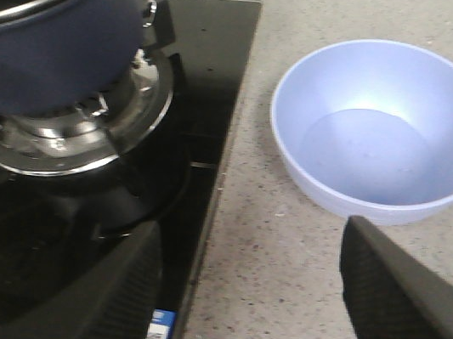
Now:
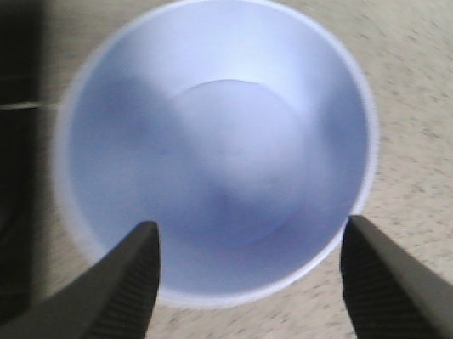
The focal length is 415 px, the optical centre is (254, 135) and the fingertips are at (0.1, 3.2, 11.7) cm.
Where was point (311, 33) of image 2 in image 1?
out of view
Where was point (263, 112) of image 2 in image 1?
[396, 135]
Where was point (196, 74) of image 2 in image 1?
[349, 100]
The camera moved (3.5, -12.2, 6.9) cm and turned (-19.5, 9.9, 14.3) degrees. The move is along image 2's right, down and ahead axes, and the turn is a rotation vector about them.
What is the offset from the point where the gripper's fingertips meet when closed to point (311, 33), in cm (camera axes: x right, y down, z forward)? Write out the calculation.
In image 1: out of view, so can't triangulate
Depth by eye ≈ 22.0 cm
Right of the camera = (x − centre x) × depth ÷ focal length = (311 − 254) × 22.0 ÷ 415 = 3.0 cm
Down from the camera = (y − centre y) × depth ÷ focal length = (33 − 135) × 22.0 ÷ 415 = -5.4 cm
From the fingertips = (right, down, depth) − fingertips = (3.0, -5.4, 22.0) − (0.1, 3.2, 11.7) = (2.9, -8.6, 10.3) cm
Is that point where the fingertips would close? no
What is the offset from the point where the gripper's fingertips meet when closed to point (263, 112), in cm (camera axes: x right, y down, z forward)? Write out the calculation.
In image 1: (396, 135)
Lens distortion: small
Corrected for the turn = (396, 135) rotated by (19.5, -9.9, -14.3) degrees = (304, -36)
Shift in y = -36 − 112 = -148 px
Pixels from centre = -36 − 135 = -171 px
Depth = (focal length × move down − pixels from centre × move ahead) ÷ shift = (415 × (-12.2) − (-171) × 6.9) ÷ (-148) = (-5063 − (-1179.9)) ÷ (-148) = -3883.1 ÷ (-148) = 26.2 cm
Right of the camera = (x − centre x) × depth ÷ focal length = (263 − 254) × 26.2 ÷ 415 = 0.6 cm
Down from the camera = (y − centre y) × depth ÷ focal length = (112 − 135) × 26.2 ÷ 415 = -1.5 cm
From the fingertips = (right, down, depth) − fingertips = (0.6, -1.5, 26.2) − (0.1, 3.2, 11.7) = (0.5, -4.7, 14.5) cm
Is that point where the fingertips would close? no
